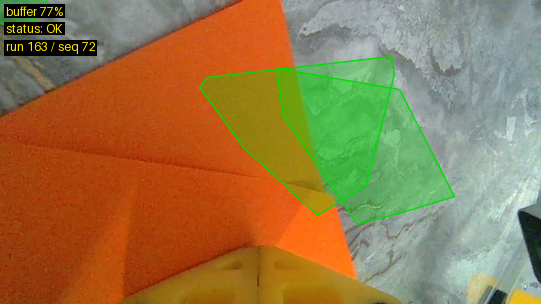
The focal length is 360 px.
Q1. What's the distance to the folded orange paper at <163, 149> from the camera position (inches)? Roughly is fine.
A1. Approximately 3 in.

